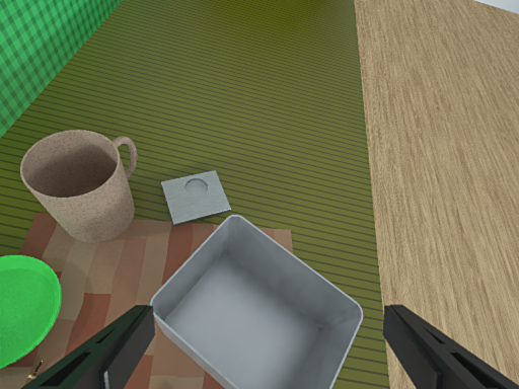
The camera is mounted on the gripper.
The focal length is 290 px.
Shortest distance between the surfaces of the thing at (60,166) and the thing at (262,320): 13 centimeters
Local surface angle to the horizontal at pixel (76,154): 90°
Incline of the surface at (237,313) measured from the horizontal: 0°
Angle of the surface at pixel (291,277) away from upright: 0°
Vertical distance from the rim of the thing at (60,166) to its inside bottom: 12 centimeters
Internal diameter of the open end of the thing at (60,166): 9 centimeters
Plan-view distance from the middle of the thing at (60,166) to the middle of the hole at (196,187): 14 centimeters
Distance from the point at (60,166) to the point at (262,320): 34 centimeters
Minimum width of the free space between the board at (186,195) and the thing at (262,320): 6 centimeters
